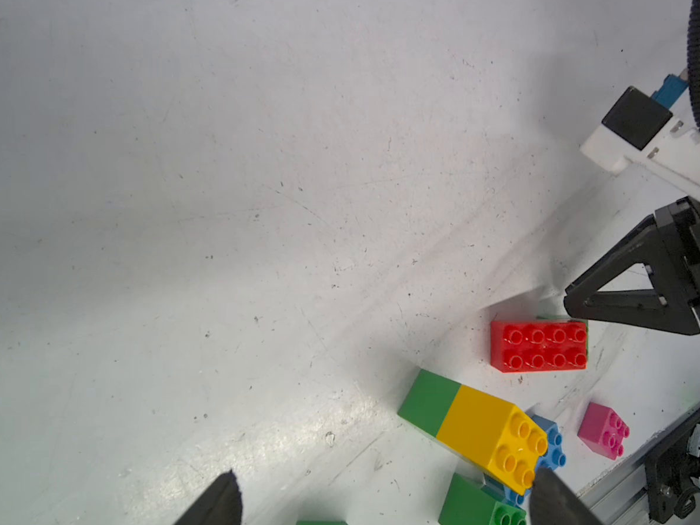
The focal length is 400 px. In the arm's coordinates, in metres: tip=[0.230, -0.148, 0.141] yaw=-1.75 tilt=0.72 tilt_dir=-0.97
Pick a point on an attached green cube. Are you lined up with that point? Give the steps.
Attached green cube: pixel (434, 391)
Spot straight below the gripper: (240, 374)
Offset right in the picture ≈ 0.107 m
Offset up in the picture ≈ -0.019 m
Picture right, in the arm's axes = (cos(yaw), sin(yaw)) = (cos(-1.75), sin(-1.75)) = (-0.178, -0.984)
Picture up, in the arm's axes = (-sin(yaw), cos(yaw)) = (0.984, -0.178)
Move = offset right · picture right + offset up · picture up = 0.107 · (-0.178, -0.984) + (-0.019) · (0.984, -0.178) = (-0.038, -0.102) m
Target = tip + move = (0.230, -0.148) + (-0.038, -0.102) = (0.192, -0.250) m
Length of the move = √((-0.038)² + (-0.102)²) = 0.109 m
Lined up (within 0.02 m)? 0.109 ≥ 0.02, so no
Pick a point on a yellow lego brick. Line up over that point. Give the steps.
Yellow lego brick: pixel (489, 431)
Spot straight below the gripper: (240, 374)
Offset right in the picture ≈ 0.101 m
Offset up in the picture ≈ -0.024 m
Picture right, in the arm's axes = (cos(yaw), sin(yaw)) = (cos(-1.75), sin(-1.75)) = (-0.178, -0.984)
Picture up, in the arm's axes = (-sin(yaw), cos(yaw)) = (0.984, -0.178)
Move = offset right · picture right + offset up · picture up = 0.101 · (-0.178, -0.984) + (-0.024) · (0.984, -0.178) = (-0.042, -0.095) m
Target = tip + move = (0.230, -0.148) + (-0.042, -0.095) = (0.188, -0.243) m
Length of the move = √((-0.042)² + (-0.095)²) = 0.104 m
Lined up to begin with (within 0.02 m)? 0.104 ≥ 0.02, so no
